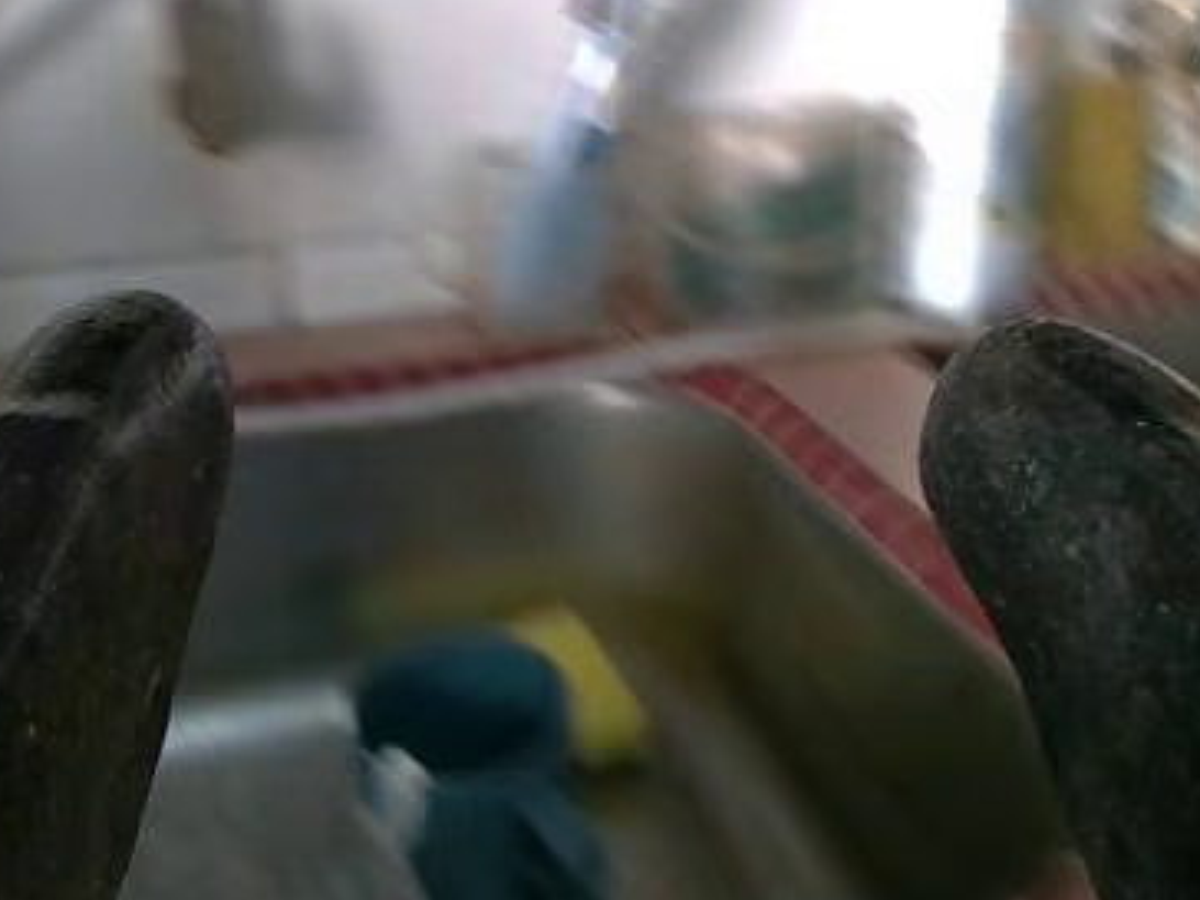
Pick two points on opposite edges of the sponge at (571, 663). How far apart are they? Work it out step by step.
Physical span ≈ 7.8 cm
Edges: (541, 608), (624, 761)
Apparent span = √((624 − 541)² + (761 − 608)²) = 174 px
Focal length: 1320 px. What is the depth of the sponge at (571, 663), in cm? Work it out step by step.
Distance from the camera = focal length × physical span / apparent span = 1320 × 7.8 / 174 = 59.2 cm
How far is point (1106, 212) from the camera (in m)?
0.681
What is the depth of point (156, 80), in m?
0.575
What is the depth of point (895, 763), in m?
0.435
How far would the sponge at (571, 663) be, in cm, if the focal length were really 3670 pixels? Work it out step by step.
Distance from the camera = focal length × physical span / apparent span = 3670 × 7.8 / 174 = 164.5 cm
